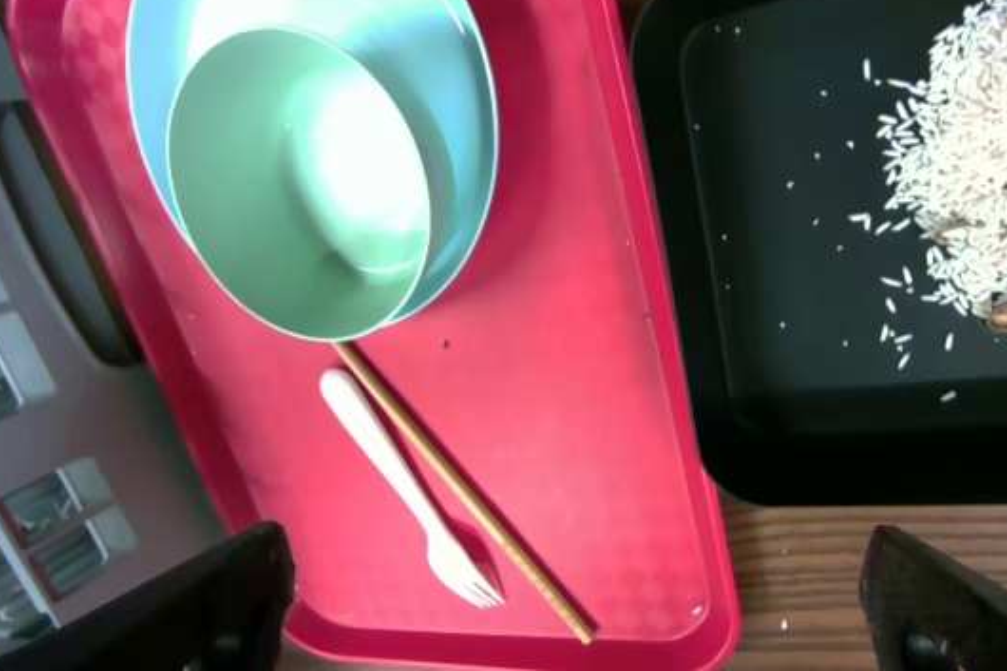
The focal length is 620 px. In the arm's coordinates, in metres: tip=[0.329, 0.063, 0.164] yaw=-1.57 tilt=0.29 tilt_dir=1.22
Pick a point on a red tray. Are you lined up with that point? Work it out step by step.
Red tray: pixel (620, 424)
Going straight down, the gripper lands at: (681, 309)
Error right in the image ≈ -0.028 m
Error up in the image ≈ -0.069 m
Image right, in the arm's axes = (cos(yaw), sin(yaw)) = (cos(-1.57), sin(-1.57)) = (0.001, -1.000)
Image up, in the arm's axes = (-sin(yaw), cos(yaw)) = (1.000, 0.001)
Move = error right * image right + error up * image up = -0.028 * (0.001, -1.000) + (-0.069) * (1.000, 0.001) = (-0.069, 0.028) m
New position = tip + move = (0.329, 0.063) + (-0.069, 0.028) = (0.260, 0.091) m
Distance to move = sqrt((-0.069)^2 + 0.028^2) = 0.074 m
Lined up (within 0.02 m)? 0.074 >= 0.02, so no
